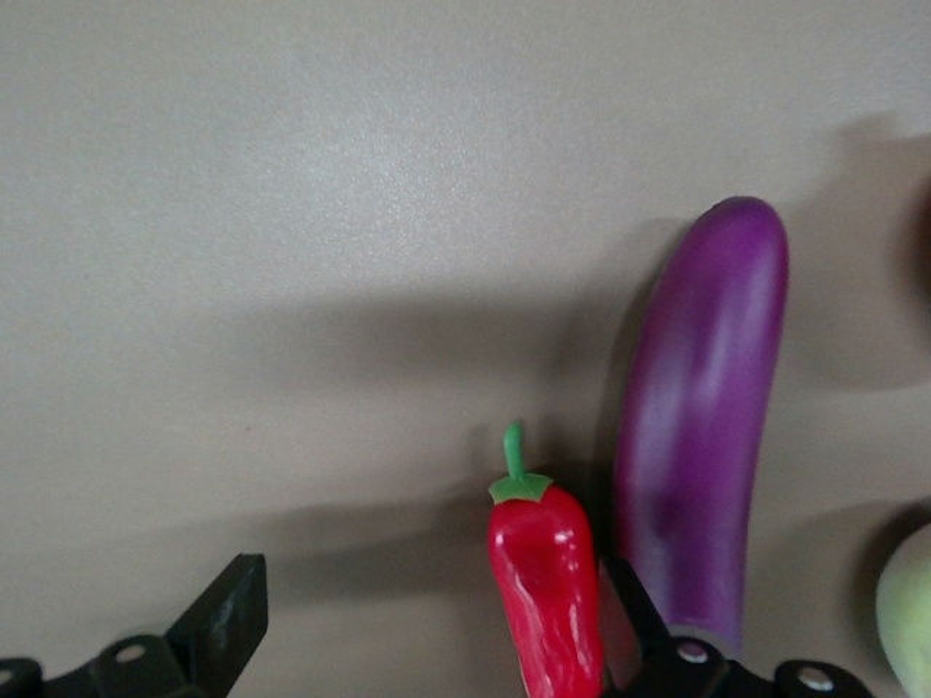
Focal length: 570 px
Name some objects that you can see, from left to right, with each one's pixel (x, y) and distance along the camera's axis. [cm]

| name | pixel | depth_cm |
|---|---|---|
| red chili pepper | [541, 543] | 16.5 |
| purple eggplant | [703, 365] | 14.9 |

